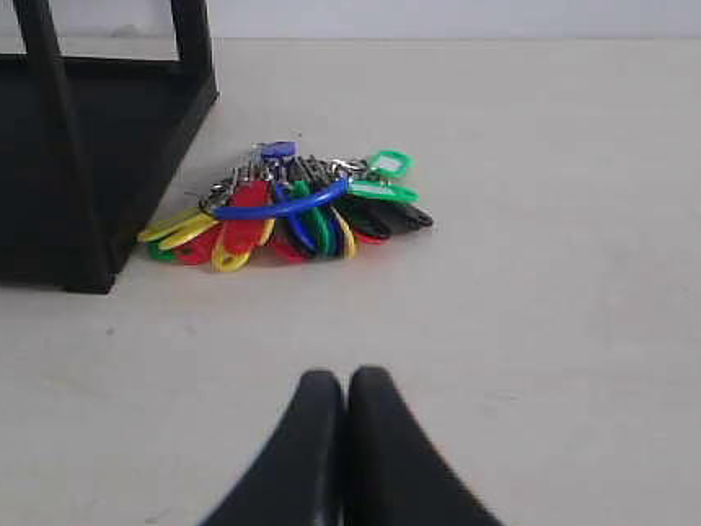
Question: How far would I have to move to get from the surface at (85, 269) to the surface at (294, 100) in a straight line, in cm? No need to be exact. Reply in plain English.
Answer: My estimate is 24 cm.

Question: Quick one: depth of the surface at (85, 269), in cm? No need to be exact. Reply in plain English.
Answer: About 41 cm.

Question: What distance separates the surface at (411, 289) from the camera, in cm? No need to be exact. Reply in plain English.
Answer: 42 cm.

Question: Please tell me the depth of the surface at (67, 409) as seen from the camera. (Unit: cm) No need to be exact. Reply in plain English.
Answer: Somewhere near 36 cm.

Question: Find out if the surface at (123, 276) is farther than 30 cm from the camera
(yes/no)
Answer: yes

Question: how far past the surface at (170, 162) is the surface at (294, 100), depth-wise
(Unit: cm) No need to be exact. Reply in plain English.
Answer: Roughly 9 cm farther from the camera.

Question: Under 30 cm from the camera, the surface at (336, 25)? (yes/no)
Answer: no

